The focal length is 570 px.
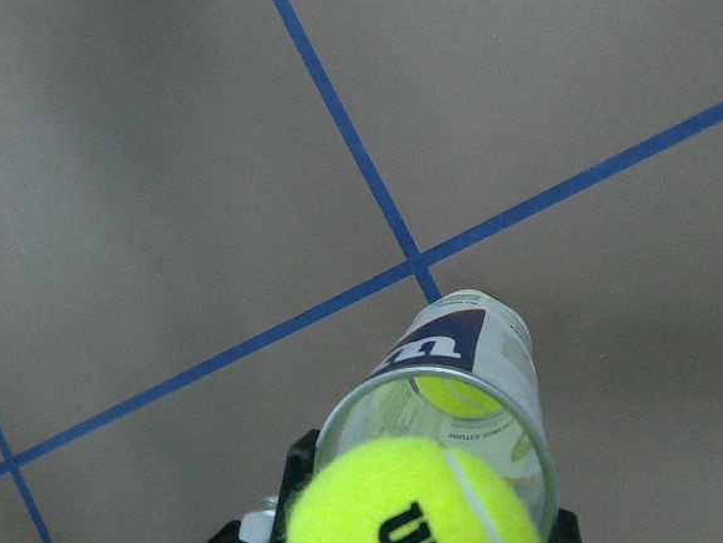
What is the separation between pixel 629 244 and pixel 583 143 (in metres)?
0.07

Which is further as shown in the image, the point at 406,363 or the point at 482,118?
the point at 482,118

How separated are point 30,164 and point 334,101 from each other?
26.3 cm

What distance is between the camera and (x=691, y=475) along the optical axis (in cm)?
35.0

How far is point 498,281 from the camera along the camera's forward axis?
371mm

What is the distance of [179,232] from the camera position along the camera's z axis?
43.2 centimetres

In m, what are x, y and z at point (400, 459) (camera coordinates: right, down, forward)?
(0.010, 0.047, 0.144)

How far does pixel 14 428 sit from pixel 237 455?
21.5 cm

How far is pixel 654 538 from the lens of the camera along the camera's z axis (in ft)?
1.18

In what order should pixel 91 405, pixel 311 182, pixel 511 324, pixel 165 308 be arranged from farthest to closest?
1. pixel 91 405
2. pixel 165 308
3. pixel 311 182
4. pixel 511 324

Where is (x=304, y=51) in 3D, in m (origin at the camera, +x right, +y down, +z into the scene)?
(-0.039, -0.151, 0.392)

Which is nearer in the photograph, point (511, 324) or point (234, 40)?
point (511, 324)

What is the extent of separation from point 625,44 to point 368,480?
0.31 metres

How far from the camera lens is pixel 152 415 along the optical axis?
1.492 feet

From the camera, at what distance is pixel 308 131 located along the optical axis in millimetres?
397

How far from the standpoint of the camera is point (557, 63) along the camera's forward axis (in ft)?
1.15

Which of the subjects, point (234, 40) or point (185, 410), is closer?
point (234, 40)

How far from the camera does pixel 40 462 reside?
49.1 centimetres

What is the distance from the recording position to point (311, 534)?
13.7 centimetres

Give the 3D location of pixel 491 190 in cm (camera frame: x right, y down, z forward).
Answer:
(8.3, -5.2, 36.7)

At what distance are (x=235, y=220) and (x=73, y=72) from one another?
0.584 feet

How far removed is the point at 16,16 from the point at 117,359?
0.28 meters

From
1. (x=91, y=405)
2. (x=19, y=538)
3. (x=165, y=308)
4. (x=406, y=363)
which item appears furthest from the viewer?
(x=19, y=538)
